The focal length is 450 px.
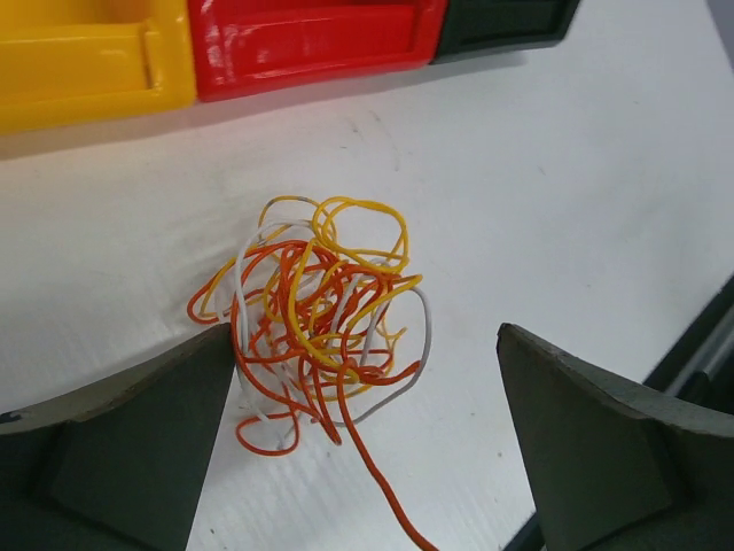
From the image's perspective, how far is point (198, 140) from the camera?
190mm

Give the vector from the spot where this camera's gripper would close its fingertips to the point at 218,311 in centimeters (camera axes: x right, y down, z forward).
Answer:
(-6.0, -0.5, 3.3)

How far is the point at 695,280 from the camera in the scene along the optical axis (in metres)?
0.381

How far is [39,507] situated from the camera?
63 millimetres

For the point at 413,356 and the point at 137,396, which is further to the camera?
the point at 413,356

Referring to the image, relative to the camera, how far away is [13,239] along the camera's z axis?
15.3cm

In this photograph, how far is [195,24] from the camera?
0.148m

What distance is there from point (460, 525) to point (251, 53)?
9.20 inches

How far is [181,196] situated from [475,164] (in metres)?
0.169

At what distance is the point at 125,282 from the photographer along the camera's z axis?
0.168 m

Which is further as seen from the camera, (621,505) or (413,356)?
(413,356)

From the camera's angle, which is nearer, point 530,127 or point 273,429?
point 273,429

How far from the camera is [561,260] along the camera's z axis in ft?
0.971

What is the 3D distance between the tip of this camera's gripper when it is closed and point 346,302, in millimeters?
24

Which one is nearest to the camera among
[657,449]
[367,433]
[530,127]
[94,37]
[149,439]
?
[657,449]

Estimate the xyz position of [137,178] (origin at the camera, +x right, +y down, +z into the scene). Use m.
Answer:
(-0.092, -0.041, 0.176)

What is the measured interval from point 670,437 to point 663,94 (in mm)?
449

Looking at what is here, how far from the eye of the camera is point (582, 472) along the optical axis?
0.300 ft

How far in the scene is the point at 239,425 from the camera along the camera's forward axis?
0.180 meters

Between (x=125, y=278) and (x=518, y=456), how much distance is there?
218 mm

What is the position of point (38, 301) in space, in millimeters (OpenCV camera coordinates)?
(-115, 6, 154)

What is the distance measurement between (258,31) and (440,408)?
0.611 ft

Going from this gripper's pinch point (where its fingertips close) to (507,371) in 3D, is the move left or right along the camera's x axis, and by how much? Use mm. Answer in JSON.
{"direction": "right", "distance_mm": 45}

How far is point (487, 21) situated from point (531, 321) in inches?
6.67

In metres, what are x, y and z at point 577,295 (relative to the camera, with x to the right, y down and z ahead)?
(0.138, 0.009, 0.299)

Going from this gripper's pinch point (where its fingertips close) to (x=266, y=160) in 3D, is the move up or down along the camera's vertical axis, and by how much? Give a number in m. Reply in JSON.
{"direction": "up", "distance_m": 0.073}

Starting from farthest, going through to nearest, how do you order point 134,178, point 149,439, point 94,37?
point 134,178 > point 94,37 > point 149,439
